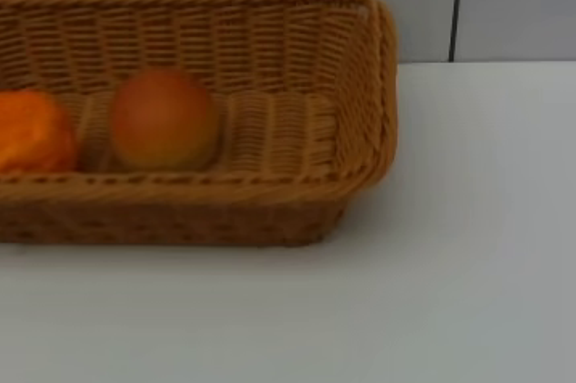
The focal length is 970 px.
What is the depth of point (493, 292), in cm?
51.4
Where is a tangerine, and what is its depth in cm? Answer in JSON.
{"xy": [10, 134], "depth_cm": 53.2}
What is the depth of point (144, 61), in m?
0.634
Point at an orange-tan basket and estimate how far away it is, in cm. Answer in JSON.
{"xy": [121, 222], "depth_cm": 53.6}
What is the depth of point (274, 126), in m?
0.620
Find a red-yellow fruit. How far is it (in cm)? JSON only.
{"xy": [164, 118], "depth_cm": 55.5}
